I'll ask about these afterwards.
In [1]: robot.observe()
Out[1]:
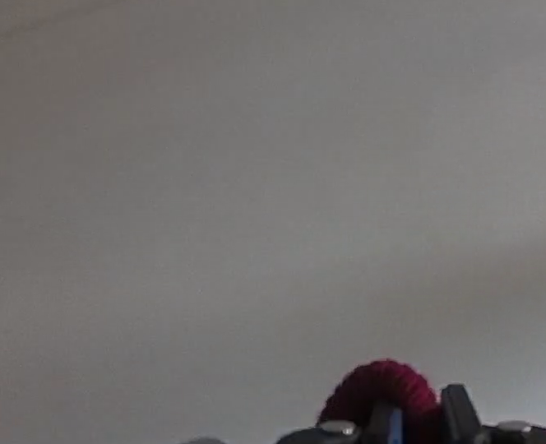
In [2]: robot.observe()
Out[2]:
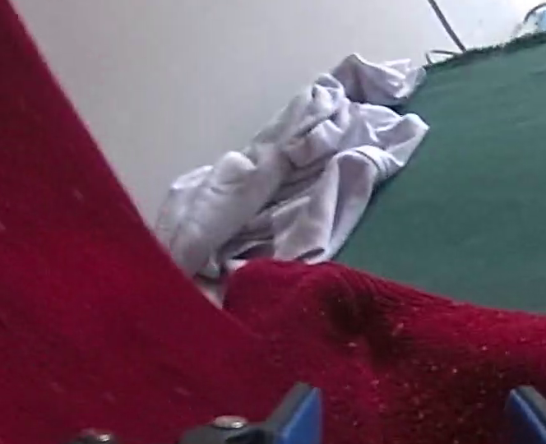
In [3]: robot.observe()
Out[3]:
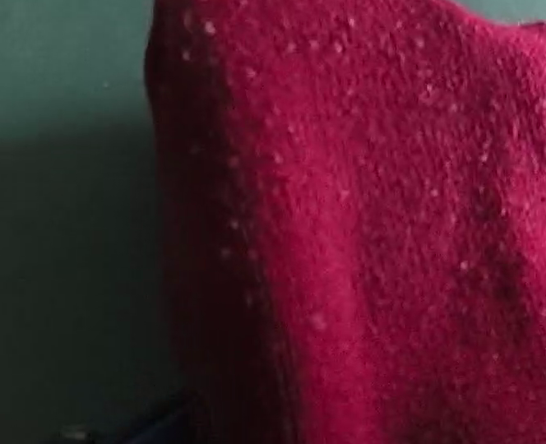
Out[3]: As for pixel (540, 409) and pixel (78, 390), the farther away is pixel (78, 390).
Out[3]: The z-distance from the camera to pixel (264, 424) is 0.102 m.
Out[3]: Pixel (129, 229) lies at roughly 0.173 m from the camera.
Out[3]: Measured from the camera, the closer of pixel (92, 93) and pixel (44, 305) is pixel (44, 305).
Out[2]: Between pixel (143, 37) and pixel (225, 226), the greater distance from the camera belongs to pixel (143, 37).
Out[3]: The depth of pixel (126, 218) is 0.174 m.
